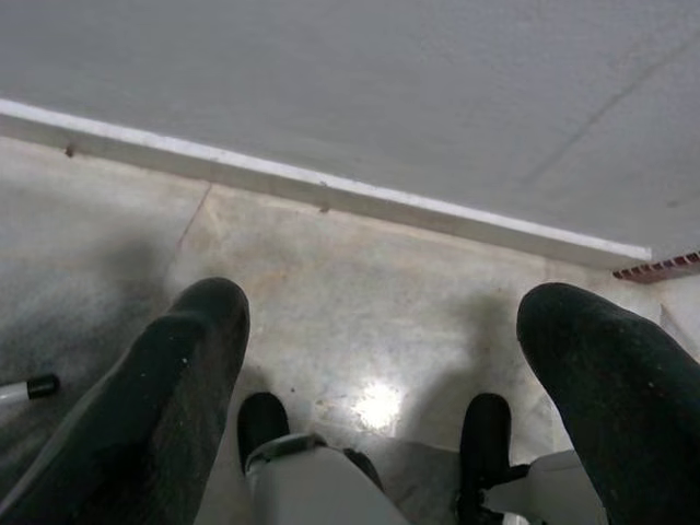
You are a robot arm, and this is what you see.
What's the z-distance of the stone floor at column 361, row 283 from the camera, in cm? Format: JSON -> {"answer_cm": 68.8}
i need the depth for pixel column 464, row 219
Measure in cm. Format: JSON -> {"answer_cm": 65.1}
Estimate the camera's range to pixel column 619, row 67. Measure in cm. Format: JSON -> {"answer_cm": 33.1}
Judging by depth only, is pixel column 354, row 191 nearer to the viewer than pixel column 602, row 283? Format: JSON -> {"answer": true}
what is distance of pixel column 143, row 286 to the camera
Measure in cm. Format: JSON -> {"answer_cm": 64.4}
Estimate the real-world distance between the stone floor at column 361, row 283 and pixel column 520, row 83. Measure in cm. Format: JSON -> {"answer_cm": 38.9}
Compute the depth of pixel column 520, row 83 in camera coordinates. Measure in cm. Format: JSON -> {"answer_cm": 36.8}
